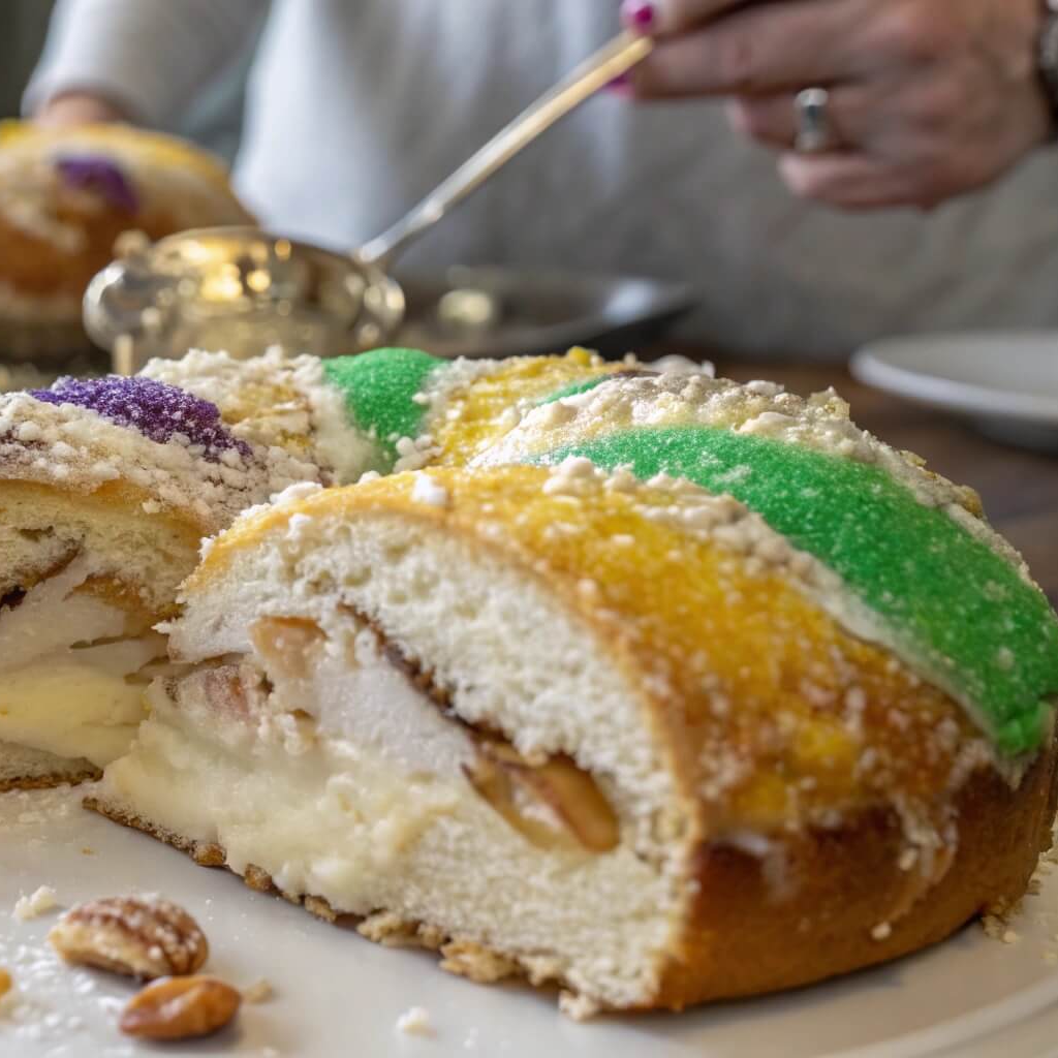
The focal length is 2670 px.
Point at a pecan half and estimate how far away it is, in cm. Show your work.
Pixel: (130, 936)
Opposite edges: (50, 933), (208, 943)
Size in pixels = √((208 − 50)² + (943 − 933)²) = 158 px
True size ≈ 2.7 cm
Distance = focal length × true size ÷ size in pixels = 2670 × 2.7 ÷ 158 = 45.6 cm
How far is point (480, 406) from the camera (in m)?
0.539
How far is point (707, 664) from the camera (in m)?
0.433
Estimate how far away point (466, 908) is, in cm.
46.1
